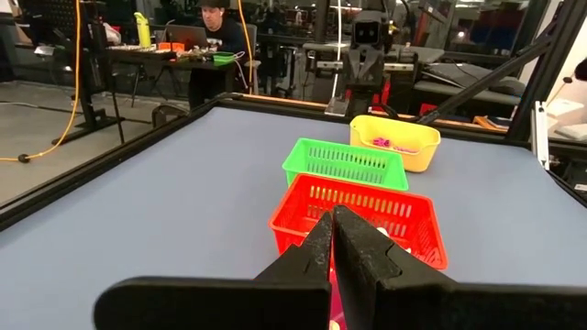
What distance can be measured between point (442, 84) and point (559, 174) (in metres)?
0.425

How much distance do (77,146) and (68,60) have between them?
2.232 ft

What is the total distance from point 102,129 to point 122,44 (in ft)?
2.789

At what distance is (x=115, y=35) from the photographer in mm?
2219

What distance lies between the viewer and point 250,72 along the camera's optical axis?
98.74 inches

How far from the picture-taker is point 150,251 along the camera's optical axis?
0.309 meters

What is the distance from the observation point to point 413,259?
0.214 ft

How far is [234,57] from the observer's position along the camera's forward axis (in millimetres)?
2229

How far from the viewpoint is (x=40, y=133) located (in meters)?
2.547

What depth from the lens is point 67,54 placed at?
2044 mm

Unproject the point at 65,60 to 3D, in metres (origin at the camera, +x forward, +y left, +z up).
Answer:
(2.094, 1.646, 0.763)

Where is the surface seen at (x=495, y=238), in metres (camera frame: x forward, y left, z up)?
(0.377, -0.255, -0.091)

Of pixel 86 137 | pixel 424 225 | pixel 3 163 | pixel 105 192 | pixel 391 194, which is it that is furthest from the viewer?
pixel 86 137

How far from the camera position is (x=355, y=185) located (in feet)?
1.137

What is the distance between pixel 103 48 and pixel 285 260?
8.245 ft

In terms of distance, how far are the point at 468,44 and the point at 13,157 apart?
423.6 cm

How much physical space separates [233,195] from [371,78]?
0.302m

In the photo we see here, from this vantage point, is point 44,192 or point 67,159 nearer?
point 44,192

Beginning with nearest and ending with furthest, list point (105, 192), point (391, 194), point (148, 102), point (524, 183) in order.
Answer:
point (391, 194) → point (105, 192) → point (524, 183) → point (148, 102)

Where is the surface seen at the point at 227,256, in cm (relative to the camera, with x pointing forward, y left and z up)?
(31.3, 7.3, -9.3)

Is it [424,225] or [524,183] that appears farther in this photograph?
[524,183]

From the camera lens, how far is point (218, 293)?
35mm

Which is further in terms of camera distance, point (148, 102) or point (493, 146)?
point (148, 102)
